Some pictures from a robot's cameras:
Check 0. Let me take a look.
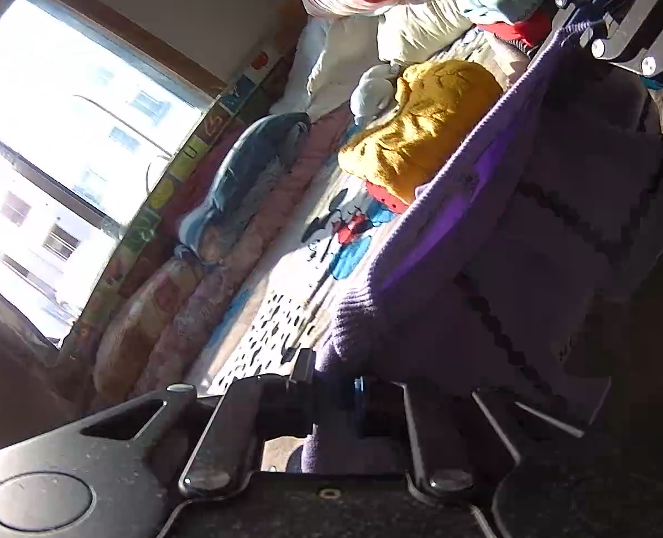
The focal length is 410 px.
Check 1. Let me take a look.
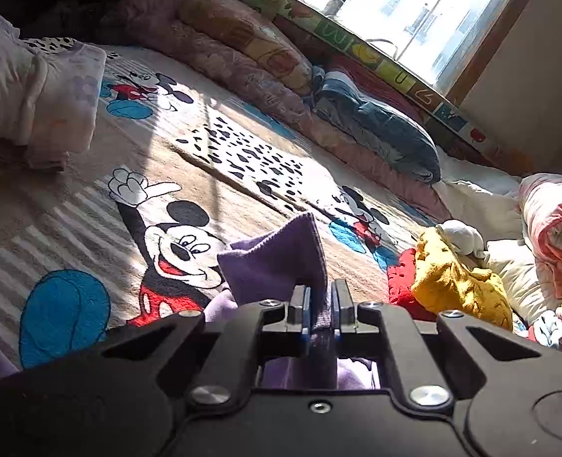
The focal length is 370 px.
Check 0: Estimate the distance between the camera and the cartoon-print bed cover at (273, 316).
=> 0.66 meters.
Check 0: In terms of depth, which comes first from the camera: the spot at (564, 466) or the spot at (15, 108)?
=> The spot at (564, 466).
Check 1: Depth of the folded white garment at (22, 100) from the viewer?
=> 0.31 meters.
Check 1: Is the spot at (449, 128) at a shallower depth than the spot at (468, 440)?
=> Nope.
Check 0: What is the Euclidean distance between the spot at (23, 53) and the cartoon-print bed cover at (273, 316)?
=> 1.74 meters.
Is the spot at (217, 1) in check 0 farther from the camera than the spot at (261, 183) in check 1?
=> Yep.
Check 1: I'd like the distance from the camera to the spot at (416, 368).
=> 0.07 meters.
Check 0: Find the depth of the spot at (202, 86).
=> 1.53 meters.
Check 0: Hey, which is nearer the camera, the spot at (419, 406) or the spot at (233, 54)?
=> The spot at (419, 406).
